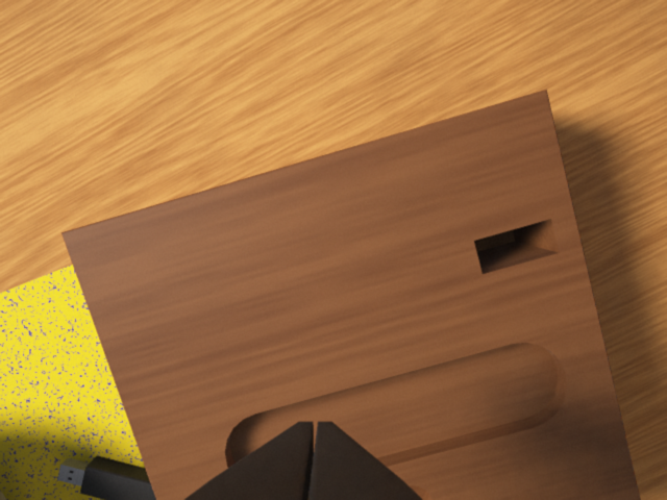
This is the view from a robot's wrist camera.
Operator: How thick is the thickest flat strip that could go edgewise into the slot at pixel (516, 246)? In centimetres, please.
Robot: approximately 1.3 cm
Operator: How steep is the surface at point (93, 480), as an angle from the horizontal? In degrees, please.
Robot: approximately 0°
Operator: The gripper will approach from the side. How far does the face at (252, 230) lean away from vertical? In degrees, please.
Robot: approximately 90°
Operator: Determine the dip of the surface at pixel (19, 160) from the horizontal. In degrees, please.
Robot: approximately 0°
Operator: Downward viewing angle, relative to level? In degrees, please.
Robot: approximately 83°
